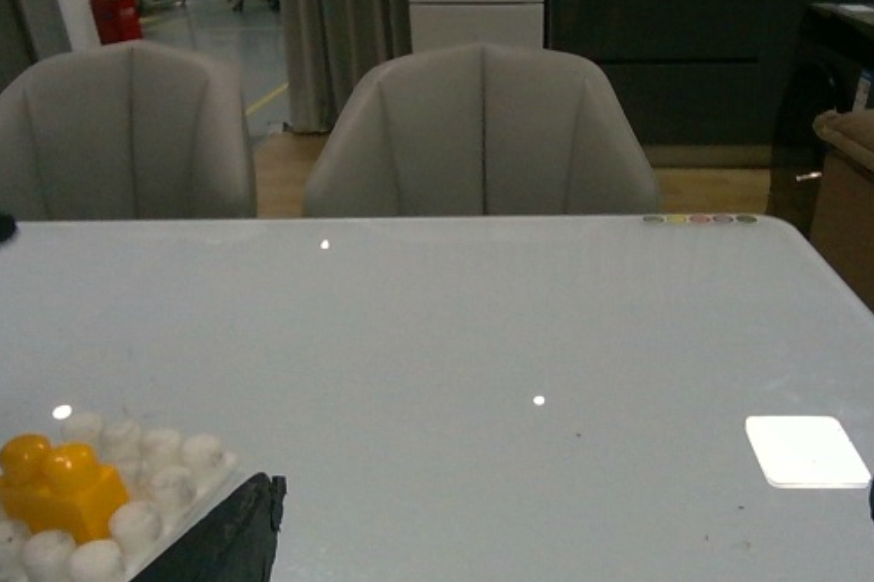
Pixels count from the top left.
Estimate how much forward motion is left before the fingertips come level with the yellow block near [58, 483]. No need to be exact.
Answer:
226 mm ahead.
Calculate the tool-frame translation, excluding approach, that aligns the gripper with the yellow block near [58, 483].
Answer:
The alignment correction needed for the yellow block near [58, 483] in the tool frame is 252 mm left and 212 mm down.
